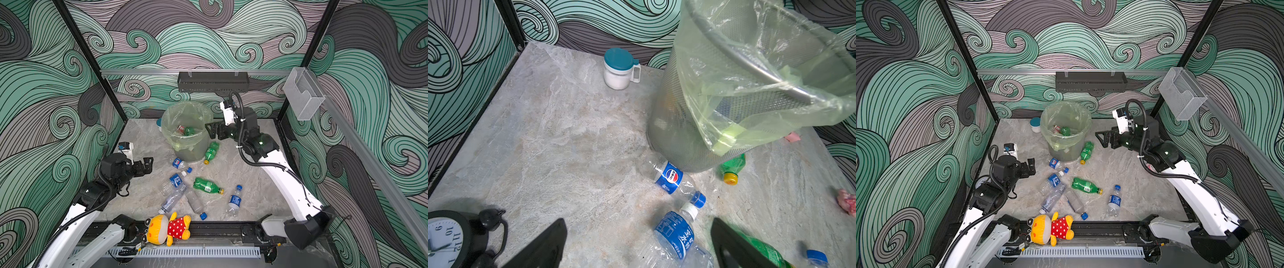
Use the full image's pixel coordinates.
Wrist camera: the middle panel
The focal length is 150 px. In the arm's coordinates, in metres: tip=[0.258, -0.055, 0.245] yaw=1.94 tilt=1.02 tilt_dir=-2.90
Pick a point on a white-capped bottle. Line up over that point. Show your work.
White-capped bottle: pixel (675, 234)
Going straight down, the gripper lands at: (611, 232)
Error right in the image: about 0.107 m
Error up in the image: about -0.003 m
Image right, in the arm's axes = (cos(yaw), sin(yaw)) = (cos(1.94), sin(1.94)) = (-0.361, 0.933)
Image up, in the arm's axes = (-sin(yaw), cos(yaw)) = (-0.933, -0.361)
Move = error right * image right + error up * image up = 0.107 * (-0.361, 0.933) + (-0.003) * (-0.933, -0.361) = (-0.036, 0.101) m
Target = tip + move = (0.258, -0.055) + (-0.036, 0.101) = (0.222, 0.046) m
Length of the move = sqrt((-0.036)^2 + 0.101^2) = 0.107 m
Already lined up (within 0.02 m)? 0.107 >= 0.02, so no
